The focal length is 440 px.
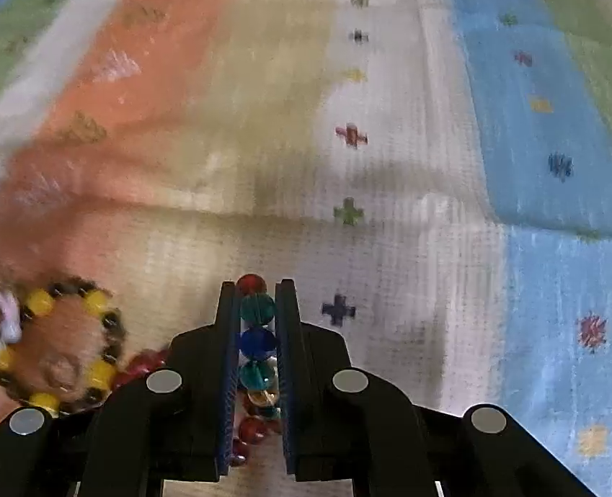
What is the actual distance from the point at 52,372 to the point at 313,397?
0.582 feet

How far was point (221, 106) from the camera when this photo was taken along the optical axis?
0.28m

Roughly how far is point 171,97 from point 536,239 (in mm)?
253

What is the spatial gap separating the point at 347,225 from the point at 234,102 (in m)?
0.12

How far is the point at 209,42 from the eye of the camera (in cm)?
31.8

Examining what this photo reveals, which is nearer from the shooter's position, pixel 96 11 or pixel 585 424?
pixel 585 424

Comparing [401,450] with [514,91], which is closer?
[401,450]

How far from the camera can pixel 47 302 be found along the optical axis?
21.2cm

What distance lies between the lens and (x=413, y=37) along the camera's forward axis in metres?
0.32

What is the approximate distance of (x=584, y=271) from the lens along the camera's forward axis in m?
0.21

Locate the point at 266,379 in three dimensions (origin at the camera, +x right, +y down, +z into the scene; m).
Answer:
(-0.011, 0.037, 0.121)

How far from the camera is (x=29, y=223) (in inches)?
9.27

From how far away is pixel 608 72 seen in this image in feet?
1.01

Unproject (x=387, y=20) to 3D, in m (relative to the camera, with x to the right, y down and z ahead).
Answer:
(0.072, -0.186, 0.329)

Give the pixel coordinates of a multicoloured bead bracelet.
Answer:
(255, 341)

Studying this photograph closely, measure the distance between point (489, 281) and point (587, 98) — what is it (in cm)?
20.1

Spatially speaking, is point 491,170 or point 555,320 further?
point 491,170

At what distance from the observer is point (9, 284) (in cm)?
21.5
